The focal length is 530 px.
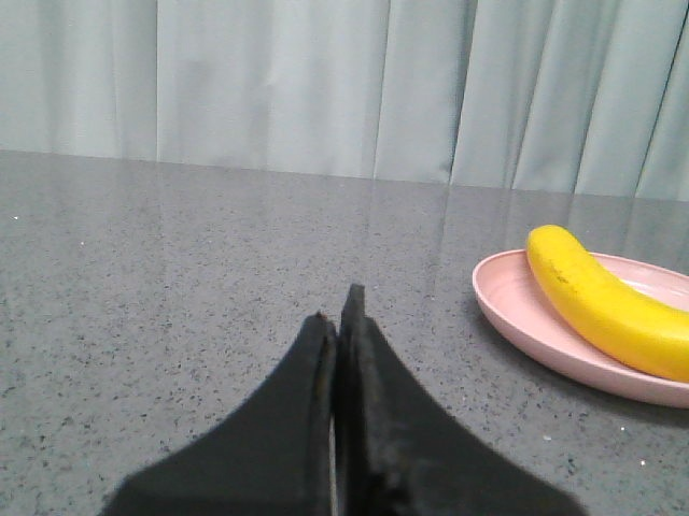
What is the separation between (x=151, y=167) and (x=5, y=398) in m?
0.517

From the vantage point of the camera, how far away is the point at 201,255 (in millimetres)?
447

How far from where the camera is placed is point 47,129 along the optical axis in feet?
2.423

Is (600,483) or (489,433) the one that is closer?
(600,483)

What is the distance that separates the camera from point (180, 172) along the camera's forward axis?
72.0 cm

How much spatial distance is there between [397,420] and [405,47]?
700 mm

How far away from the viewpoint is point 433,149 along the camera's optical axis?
76.6 centimetres

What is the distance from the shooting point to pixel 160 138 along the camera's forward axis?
0.751 m

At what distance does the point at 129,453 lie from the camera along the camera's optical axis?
0.756 ft

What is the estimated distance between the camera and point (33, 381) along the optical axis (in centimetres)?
27.1

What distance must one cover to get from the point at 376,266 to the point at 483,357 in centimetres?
14.9

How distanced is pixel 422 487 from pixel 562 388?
278mm

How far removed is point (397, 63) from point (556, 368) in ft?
1.717

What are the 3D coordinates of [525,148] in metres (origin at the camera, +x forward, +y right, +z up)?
(0.772, 0.263, 0.124)

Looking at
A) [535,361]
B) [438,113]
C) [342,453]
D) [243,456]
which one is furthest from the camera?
[438,113]

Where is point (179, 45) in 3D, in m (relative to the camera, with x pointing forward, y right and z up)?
(0.705, -0.220, 0.250)

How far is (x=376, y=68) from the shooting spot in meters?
0.723

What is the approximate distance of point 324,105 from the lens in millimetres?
740

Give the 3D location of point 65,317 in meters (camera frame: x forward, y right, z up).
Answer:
(0.333, -0.176, -0.052)

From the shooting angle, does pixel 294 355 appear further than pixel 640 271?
No

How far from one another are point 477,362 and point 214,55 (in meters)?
0.566

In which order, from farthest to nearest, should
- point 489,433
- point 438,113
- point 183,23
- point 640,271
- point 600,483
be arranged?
point 438,113 > point 183,23 > point 640,271 > point 489,433 > point 600,483

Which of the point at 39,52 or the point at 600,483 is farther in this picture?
the point at 39,52
